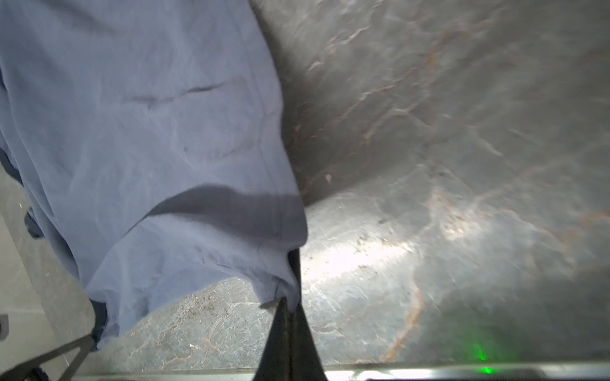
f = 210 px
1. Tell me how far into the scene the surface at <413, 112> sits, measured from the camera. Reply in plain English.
The camera is separated from the surface at <413, 112> by 139 millimetres.
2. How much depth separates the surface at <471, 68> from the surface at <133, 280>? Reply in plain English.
From the viewpoint, the surface at <133, 280> is farther than the surface at <471, 68> by approximately 154 millimetres.
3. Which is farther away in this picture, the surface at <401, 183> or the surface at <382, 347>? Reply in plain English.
Depth comparison of the surface at <401, 183> and the surface at <382, 347>: the farther is the surface at <382, 347>.
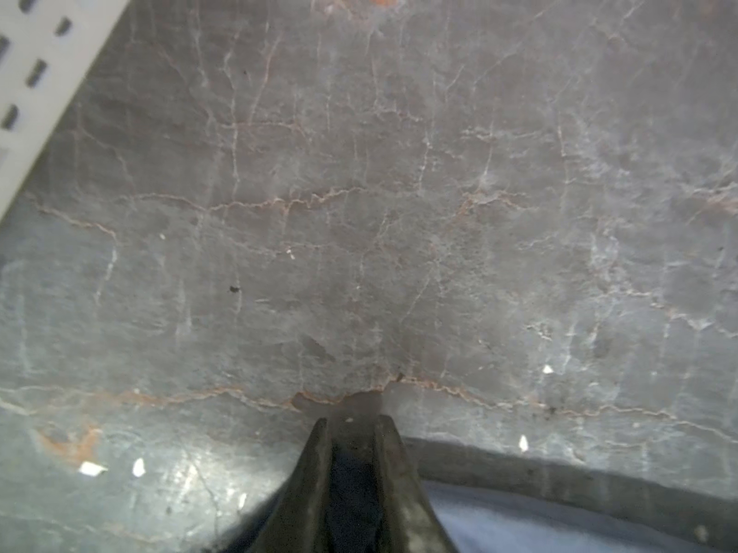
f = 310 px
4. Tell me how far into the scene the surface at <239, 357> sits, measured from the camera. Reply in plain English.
The camera is separated from the surface at <239, 357> by 96 millimetres.
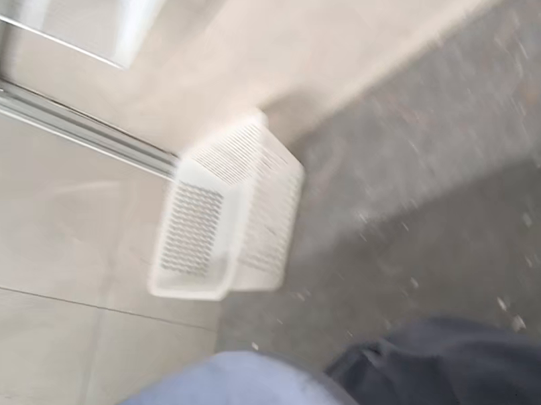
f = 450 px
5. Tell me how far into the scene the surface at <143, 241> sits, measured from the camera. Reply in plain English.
The camera is separated from the surface at <143, 241> by 929 millimetres.
